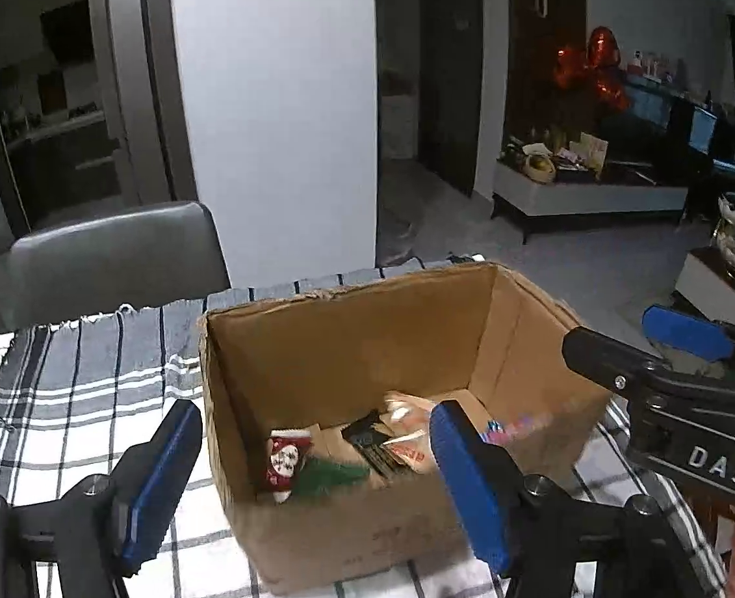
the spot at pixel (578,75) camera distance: 1.965 m.
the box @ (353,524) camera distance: 0.171 m.
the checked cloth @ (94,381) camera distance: 0.378 m.
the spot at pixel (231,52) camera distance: 0.945 m.
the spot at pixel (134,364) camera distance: 0.407 m.
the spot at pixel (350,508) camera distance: 0.158 m.
